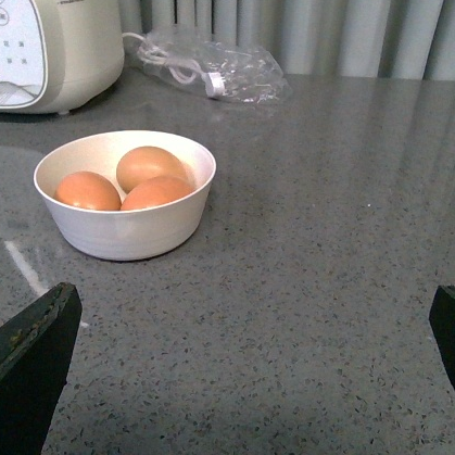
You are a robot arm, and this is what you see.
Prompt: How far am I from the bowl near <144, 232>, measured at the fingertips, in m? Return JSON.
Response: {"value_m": 0.161}

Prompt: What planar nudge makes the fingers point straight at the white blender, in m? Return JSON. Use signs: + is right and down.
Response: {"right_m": -0.201, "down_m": -0.017}

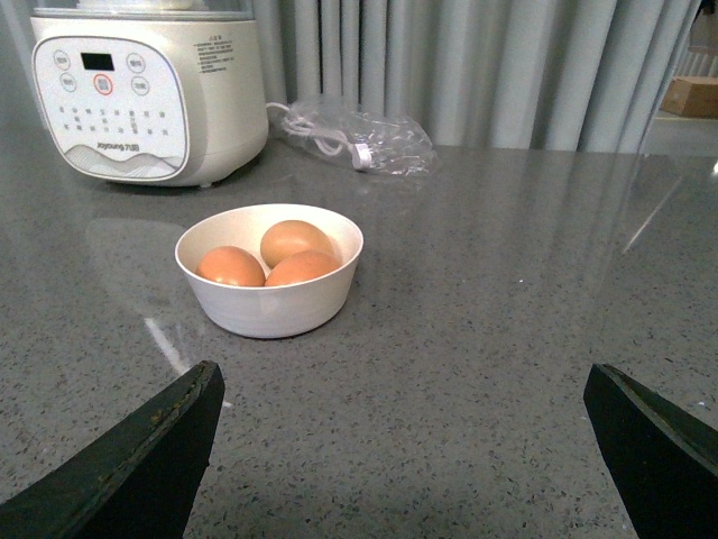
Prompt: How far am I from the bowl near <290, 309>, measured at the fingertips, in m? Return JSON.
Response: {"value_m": 0.162}

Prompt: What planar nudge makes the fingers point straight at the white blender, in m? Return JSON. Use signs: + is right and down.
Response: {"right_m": -0.202, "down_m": -0.013}

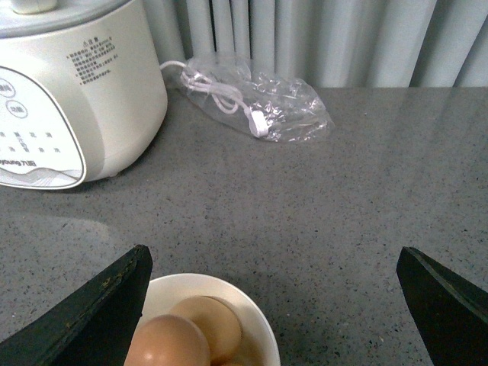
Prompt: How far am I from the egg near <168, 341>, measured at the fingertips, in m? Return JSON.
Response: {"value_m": 0.078}

